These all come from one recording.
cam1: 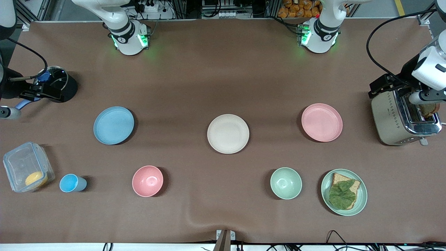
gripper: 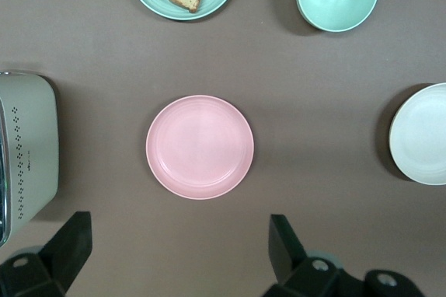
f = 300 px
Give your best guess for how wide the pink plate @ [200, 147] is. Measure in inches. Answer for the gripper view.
8.0

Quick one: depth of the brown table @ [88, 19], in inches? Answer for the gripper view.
21.3

